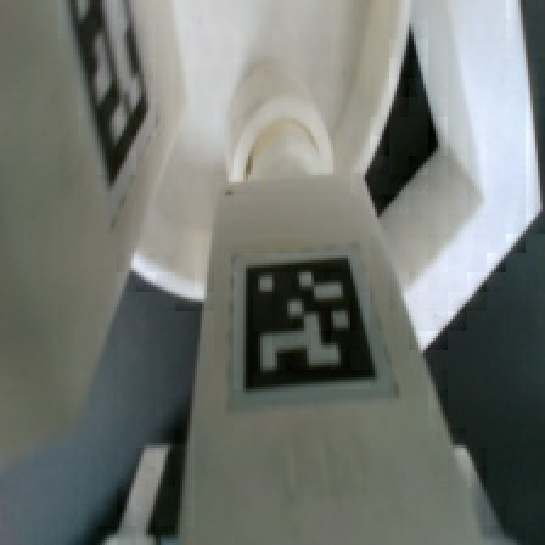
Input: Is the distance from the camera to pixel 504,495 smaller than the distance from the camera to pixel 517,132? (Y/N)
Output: N
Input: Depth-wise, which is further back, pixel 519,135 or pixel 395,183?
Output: pixel 395,183
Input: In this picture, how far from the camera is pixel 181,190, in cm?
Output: 14.0
